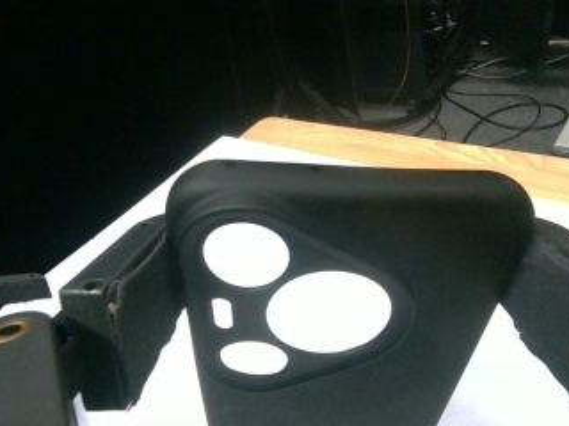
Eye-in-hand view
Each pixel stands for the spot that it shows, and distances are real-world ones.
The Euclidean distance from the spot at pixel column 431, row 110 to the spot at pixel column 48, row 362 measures 182.6 centimeters.
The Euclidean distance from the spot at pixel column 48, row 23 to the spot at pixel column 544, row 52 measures 158.4 centimeters.
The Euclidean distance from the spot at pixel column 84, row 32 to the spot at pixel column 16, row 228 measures 49.1 centimeters.
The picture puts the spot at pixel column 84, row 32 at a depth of 95.5 centimeters.
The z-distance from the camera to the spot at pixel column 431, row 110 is 168.2 centimeters.
